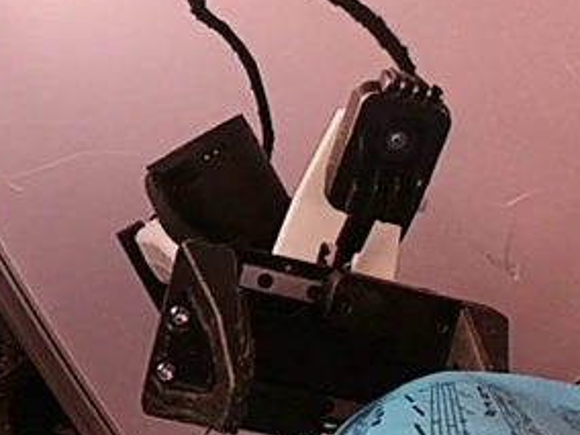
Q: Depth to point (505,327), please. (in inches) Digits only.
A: 9.9
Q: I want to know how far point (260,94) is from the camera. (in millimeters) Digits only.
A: 678
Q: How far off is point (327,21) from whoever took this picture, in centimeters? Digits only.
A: 69.1
